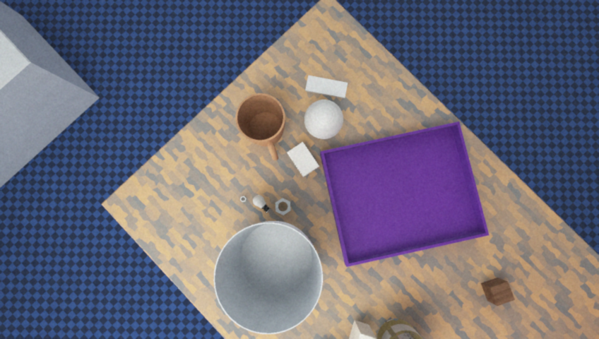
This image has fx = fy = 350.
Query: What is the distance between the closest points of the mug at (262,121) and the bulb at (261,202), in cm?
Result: approx. 6.7 cm
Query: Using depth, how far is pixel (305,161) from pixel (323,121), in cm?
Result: approx. 7.9 cm
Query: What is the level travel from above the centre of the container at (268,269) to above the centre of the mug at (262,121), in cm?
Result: approx. 22.8 cm
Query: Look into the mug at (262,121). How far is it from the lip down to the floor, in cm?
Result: approx. 8.2 cm
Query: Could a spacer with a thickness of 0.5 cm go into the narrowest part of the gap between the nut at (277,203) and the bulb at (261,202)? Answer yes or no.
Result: yes
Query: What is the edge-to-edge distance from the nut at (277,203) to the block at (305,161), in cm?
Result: approx. 4.9 cm
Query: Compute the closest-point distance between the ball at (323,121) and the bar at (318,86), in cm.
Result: approx. 2.7 cm
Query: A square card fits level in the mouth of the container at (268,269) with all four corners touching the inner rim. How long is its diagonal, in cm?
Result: approx. 13.8 cm
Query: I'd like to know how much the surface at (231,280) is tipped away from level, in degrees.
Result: approx. 87°
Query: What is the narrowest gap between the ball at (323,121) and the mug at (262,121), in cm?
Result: approx. 3.3 cm
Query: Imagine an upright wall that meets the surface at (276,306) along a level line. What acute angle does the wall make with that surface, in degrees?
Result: approx. 4°
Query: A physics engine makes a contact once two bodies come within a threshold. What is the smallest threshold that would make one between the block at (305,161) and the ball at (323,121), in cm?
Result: approx. 1.9 cm
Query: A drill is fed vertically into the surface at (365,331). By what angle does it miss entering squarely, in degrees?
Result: approx. 89°
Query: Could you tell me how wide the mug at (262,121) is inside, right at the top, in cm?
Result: approx. 7.1 cm
